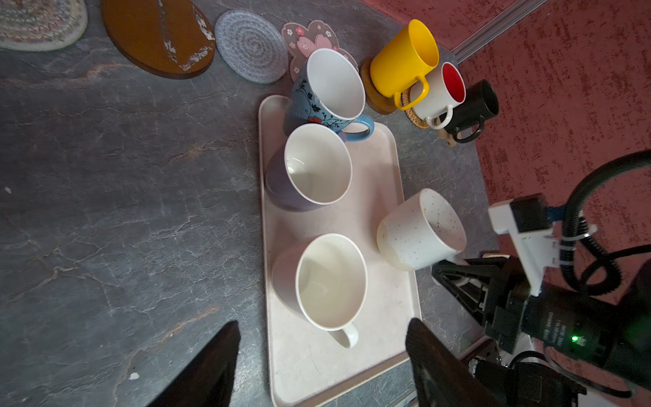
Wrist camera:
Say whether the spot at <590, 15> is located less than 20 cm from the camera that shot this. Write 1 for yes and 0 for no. 0
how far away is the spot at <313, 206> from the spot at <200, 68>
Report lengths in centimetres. 21.4 cm.
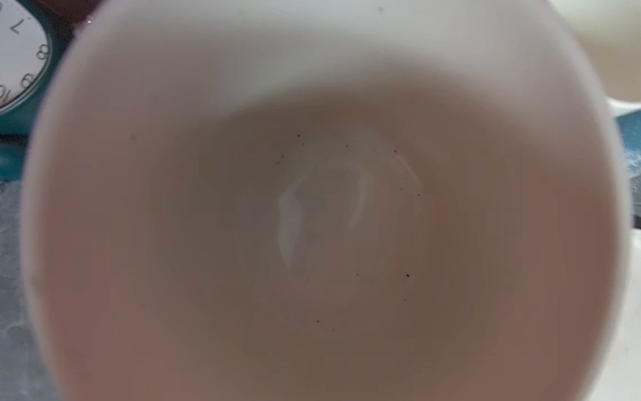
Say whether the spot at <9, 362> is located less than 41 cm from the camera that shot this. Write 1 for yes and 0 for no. 1
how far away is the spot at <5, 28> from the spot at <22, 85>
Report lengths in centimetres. 2.6 cm.
